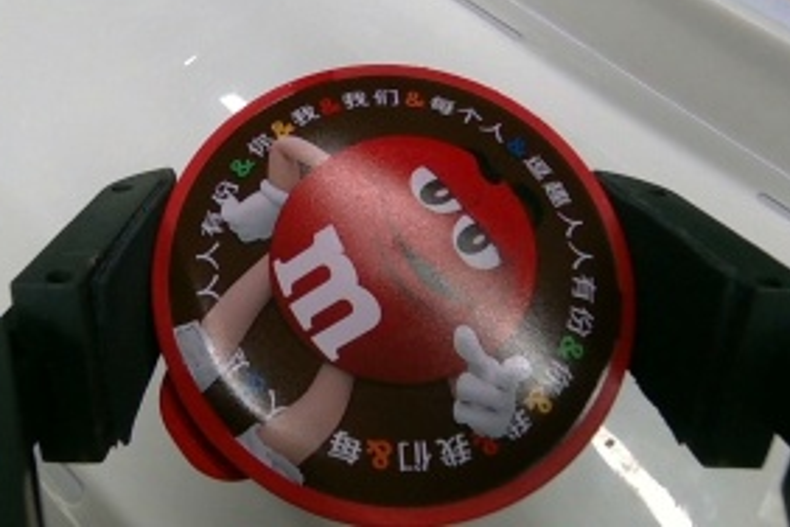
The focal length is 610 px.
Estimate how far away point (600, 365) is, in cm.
7.8
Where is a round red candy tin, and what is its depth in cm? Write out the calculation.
Position in the image: (393, 287)
Opposite edges: (155, 295), (631, 295)
Apparent size = 631 - 155 = 476 px
Physical size ≈ 6.4 cm
Depth = focal length · physical size / apparent size = 610 · 6.4 / 476 = 8.2 cm
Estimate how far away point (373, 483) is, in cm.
7.2
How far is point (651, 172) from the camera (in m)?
0.171
